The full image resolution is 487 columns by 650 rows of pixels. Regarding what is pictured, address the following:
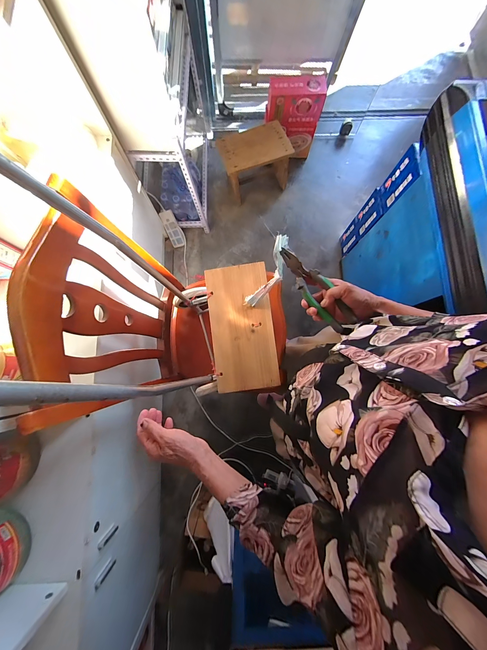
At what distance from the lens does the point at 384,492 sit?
19.2 cm

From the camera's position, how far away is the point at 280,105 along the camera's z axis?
3.938 ft

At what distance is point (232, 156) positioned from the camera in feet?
3.900

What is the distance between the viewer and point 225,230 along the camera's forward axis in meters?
1.474

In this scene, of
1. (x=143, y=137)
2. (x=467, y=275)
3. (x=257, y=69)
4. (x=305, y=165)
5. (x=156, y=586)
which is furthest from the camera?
(x=257, y=69)

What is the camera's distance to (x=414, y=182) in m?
0.781

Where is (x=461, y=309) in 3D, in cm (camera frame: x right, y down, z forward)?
(50.2, -3.5, 57.2)

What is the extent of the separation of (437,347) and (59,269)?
1.897ft

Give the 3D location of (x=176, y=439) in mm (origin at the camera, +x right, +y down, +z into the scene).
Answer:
(-101, 173, 374)

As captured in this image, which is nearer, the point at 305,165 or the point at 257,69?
the point at 305,165

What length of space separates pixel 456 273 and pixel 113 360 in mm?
829

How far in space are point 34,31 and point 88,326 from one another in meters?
0.682

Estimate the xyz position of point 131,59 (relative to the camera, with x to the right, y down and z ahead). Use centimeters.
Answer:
(-31.9, -75.2, 70.3)

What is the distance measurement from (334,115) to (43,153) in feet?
5.126

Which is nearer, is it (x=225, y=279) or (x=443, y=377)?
(x=443, y=377)

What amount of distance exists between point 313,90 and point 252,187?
0.491 m

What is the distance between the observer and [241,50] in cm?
123.3

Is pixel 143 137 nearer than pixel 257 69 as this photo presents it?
Yes

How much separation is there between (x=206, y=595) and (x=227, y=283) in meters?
1.194

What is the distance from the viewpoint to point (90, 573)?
64.3 centimetres

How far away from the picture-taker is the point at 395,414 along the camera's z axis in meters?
0.214

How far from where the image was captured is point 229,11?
1060 mm

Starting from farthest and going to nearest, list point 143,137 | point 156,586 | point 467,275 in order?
1. point 156,586
2. point 143,137
3. point 467,275
